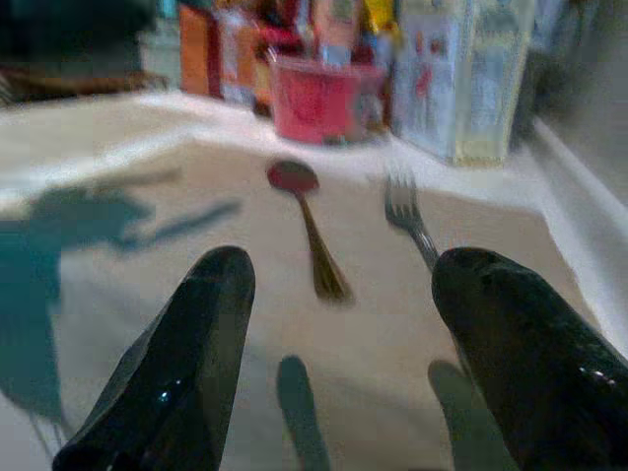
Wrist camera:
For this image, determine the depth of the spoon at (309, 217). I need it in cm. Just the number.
26.4
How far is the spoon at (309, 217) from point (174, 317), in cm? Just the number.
19.7
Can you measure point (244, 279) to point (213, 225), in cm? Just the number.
15.6
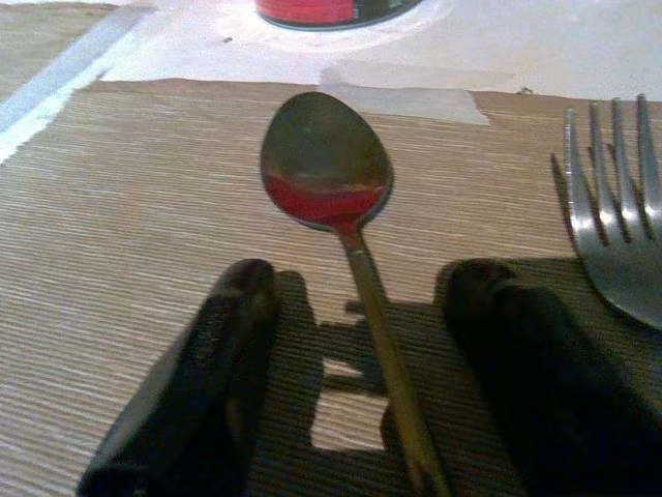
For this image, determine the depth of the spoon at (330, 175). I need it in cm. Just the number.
13.1
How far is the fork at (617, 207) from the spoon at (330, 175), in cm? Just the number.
8.2
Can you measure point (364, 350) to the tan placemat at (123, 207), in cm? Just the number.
9.7
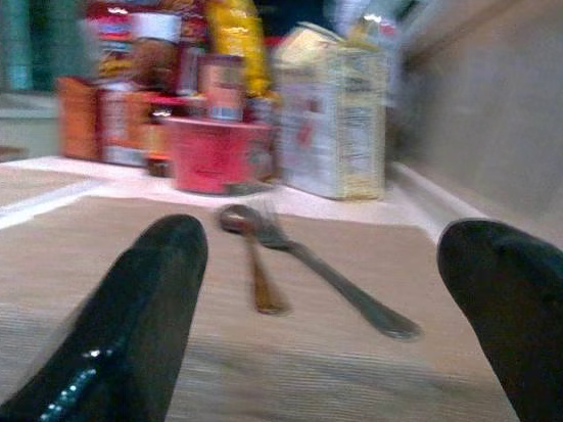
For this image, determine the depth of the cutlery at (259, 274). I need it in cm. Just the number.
25.3
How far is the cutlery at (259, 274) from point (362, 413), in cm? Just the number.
10.1
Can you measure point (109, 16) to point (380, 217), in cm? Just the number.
47.6
